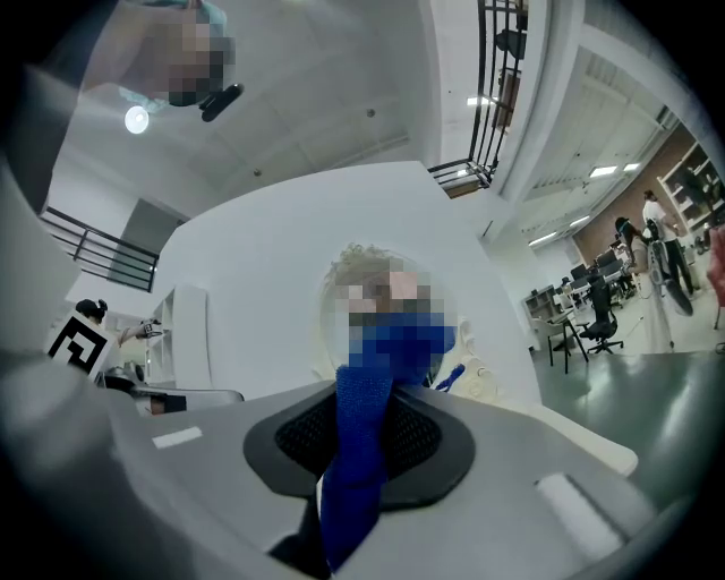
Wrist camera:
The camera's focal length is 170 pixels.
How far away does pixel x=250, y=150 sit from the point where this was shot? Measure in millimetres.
around 3027 mm
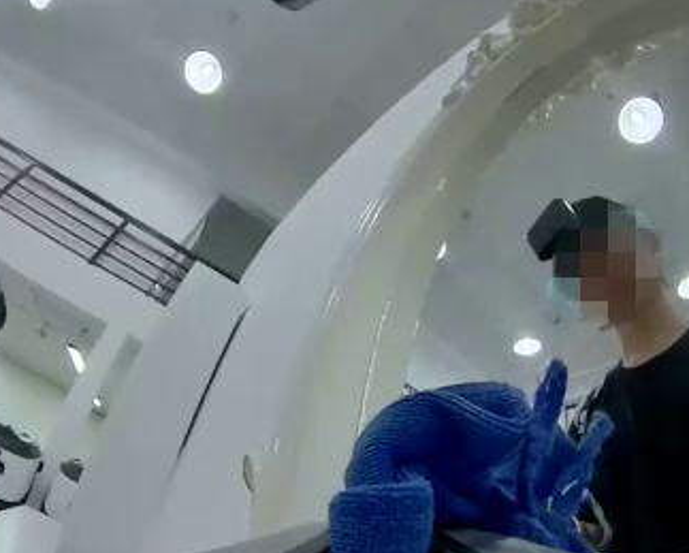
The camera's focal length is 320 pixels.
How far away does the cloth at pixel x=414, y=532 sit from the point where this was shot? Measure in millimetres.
around 62 mm
